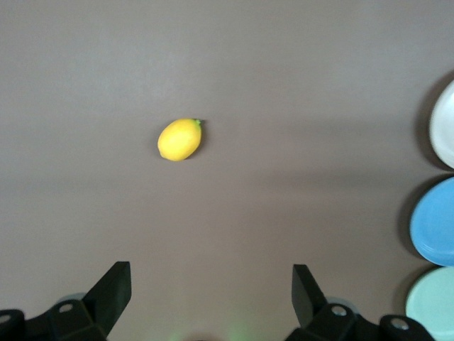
**What planar nudge makes the fingers point straight at the lemon? Tell me briefly.**
74 mm to the left and 89 mm up, roughly.

**The lemon: how far in front of the fingers, along the direction the hand points? Tell me briefly.**
Approx. 306 mm.

